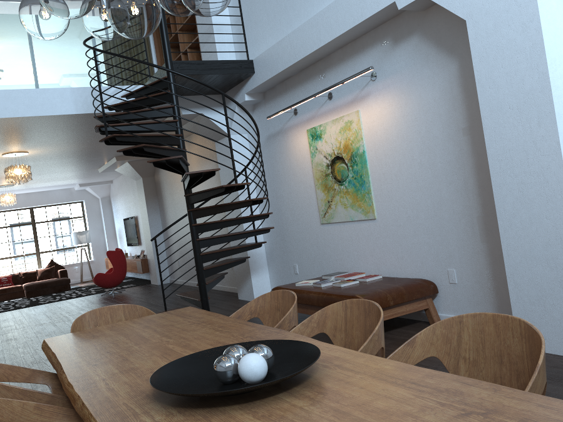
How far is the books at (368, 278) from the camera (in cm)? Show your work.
Endpoints: (358, 280), (382, 275)
Physical size: about 25.1 cm
Apparent size = sqrt((382 - 358)^2 + (280 - 275)^2) = 25 px
Focal length: about 560 px
Distance from the camera = focal length * physical size / apparent size = 560 * 25.1 / 25 = 562.2 cm
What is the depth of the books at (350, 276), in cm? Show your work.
Endpoints: (334, 277), (365, 274)
Physical size: about 34.6 cm
Apparent size = sqrt((365 - 334)^2 + (277 - 274)^2) = 31 px
Distance from the camera = focal length * physical size / apparent size = 560 * 34.6 / 31 = 625.0 cm
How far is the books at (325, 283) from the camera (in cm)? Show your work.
Endpoints: (313, 286), (337, 281)
Physical size: about 26.3 cm
Apparent size = sqrt((337 - 313)^2 + (286 - 281)^2) = 25 px
Distance from the camera = focal length * physical size / apparent size = 560 * 26.3 / 25 = 589.1 cm
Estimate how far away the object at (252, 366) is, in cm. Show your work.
Endpoints: (252, 352), (252, 383)
Physical size: about 10.4 cm
Apparent size = 383 - 352 = 31 px
Distance from the camera = focal length * physical size / apparent size = 560 * 10.4 / 31 = 187.9 cm
